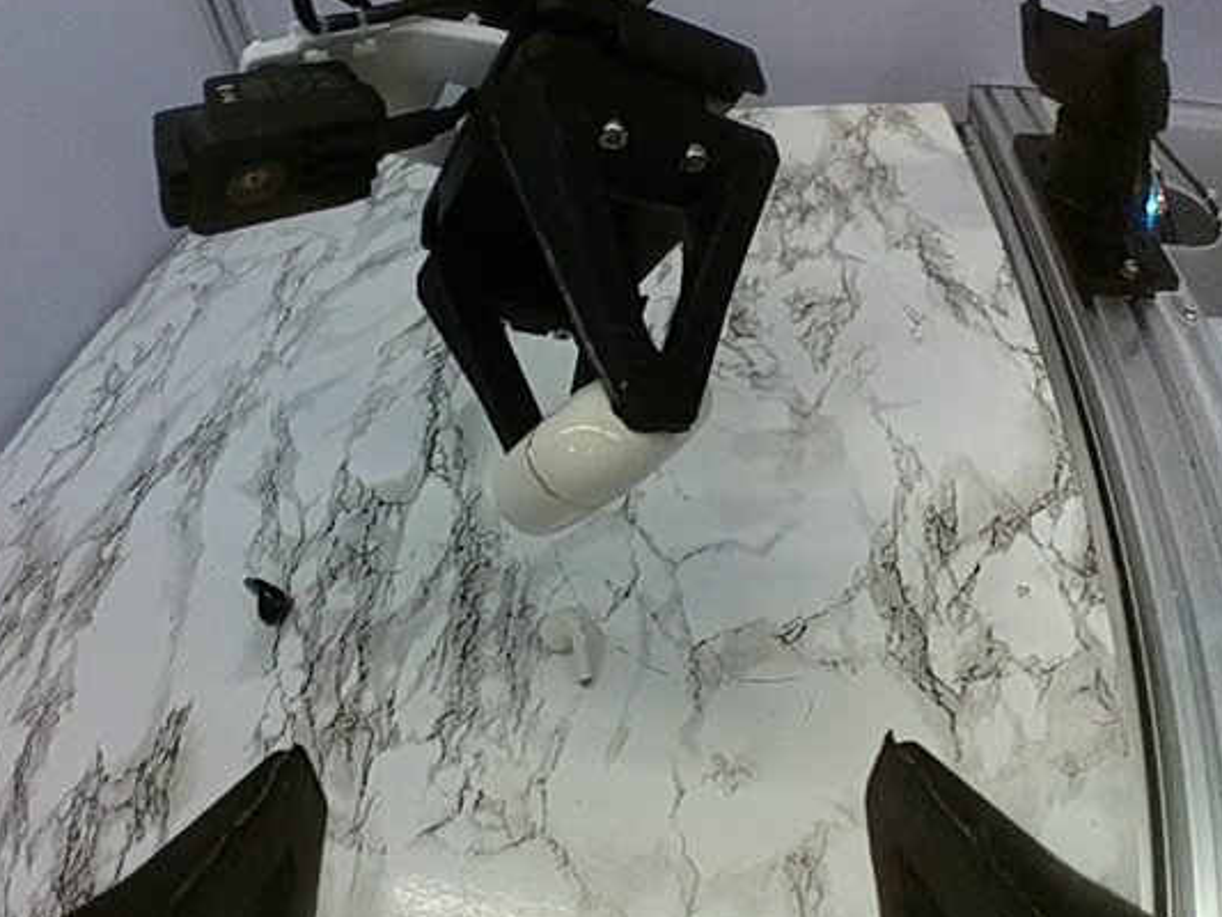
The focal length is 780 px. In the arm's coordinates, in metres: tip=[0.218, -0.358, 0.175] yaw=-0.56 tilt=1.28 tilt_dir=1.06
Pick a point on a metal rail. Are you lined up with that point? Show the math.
Metal rail: pixel (1193, 516)
Going straight down, the gripper lands: below the picture
Error right in the picture ≈ 0.240 m
Error up in the picture ≈ 0.127 m
Picture right, in the arm's axes = (cos(yaw), sin(yaw)) = (cos(-0.56), sin(-0.56)) = (0.847, -0.531)
Picture up, in the arm's axes = (-sin(yaw), cos(yaw)) = (0.531, 0.847)
Move = error right * picture right + error up * picture up = 0.240 * (0.847, -0.531) + 0.127 * (0.531, 0.847) = (0.271, -0.020) m
New position = tip + move = (0.218, -0.358) + (0.271, -0.020) = (0.489, -0.378) m
Length of the move = sqrt(0.271^2 + (-0.020)^2) = 0.272 m
Lined up (within 0.02 m)? 0.272 >= 0.02, so no
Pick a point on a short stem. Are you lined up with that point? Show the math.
Short stem: pixel (574, 638)
Going straight down, the gripper lands: below the picture
Error right in the picture ≈ -0.036 m
Error up in the picture ≈ 0.119 m
Picture right, in the arm's axes = (cos(yaw), sin(yaw)) = (cos(-0.56), sin(-0.56)) = (0.847, -0.531)
Picture up, in the arm's axes = (-sin(yaw), cos(yaw)) = (0.531, 0.847)
Move = error right * picture right + error up * picture up = -0.036 * (0.847, -0.531) + 0.119 * (0.531, 0.847) = (0.033, 0.120) m
New position = tip + move = (0.218, -0.358) + (0.033, 0.120) = (0.251, -0.238) m
Length of the move = sqrt(0.033^2 + 0.120^2) = 0.124 m
Lined up (within 0.02 m)? 0.124 >= 0.02, so no
